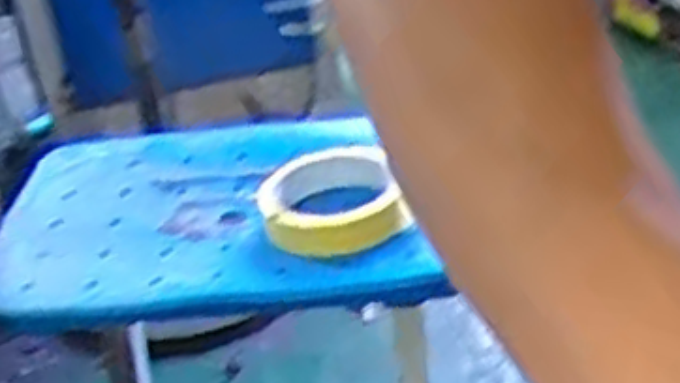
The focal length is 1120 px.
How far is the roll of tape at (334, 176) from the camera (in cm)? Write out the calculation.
Edges: (264, 227), (397, 183)
True size ≈ 9.1 cm
Size in pixels = √((397 - 264)² + (227 - 183)²) = 140 px
Distance = focal length × true size / size in pixels = 1120 × 9.1 / 140 = 72.8 cm
